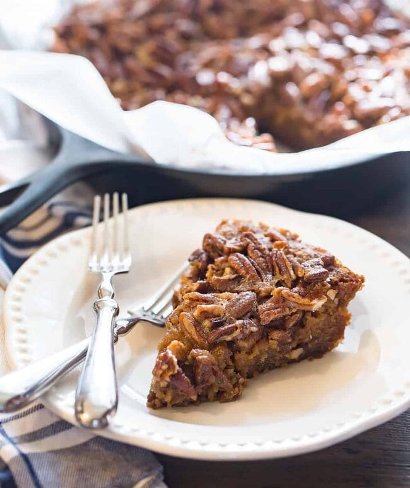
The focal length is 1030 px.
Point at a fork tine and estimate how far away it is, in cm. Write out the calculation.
Pixel: (106, 234)
Opposite edges: (105, 268), (107, 193)
Apparent size = √((107 − 105)² + (268 − 193)²) = 75 px
Physical size ≈ 4.4 cm
Depth = focal length × physical size / apparent size = 1030 × 4.4 / 75 = 60.4 cm
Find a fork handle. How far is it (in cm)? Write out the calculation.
Pixel: (99, 370)
Opposite edges: (93, 427), (106, 297)
Apparent size = √((106 − 93)² + (427 − 297)²) = 131 px
Physical size ≈ 5.9 cm
Depth = focal length × physical size / apparent size = 1030 × 5.9 / 131 = 46.4 cm
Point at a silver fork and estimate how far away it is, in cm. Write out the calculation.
Pixel: (106, 314)
Opposite edges: (93, 427), (116, 192)
Apparent size = √((116 − 93)² + (427 − 192)²) = 236 px
Physical size ≈ 11.3 cm
Depth = focal length × physical size / apparent size = 1030 × 11.3 / 236 = 49.3 cm
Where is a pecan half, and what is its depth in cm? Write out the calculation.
Pixel: (233, 331)
Opposite edges: (207, 339), (256, 324)
Apparent size = √((256 − 207)² + (339 − 324)²) = 51 px
Physical size ≈ 2.5 cm
Depth = focal length × physical size / apparent size = 1030 × 2.5 / 51 = 50.5 cm
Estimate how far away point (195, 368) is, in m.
0.492
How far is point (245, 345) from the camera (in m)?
0.505
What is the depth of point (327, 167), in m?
0.655
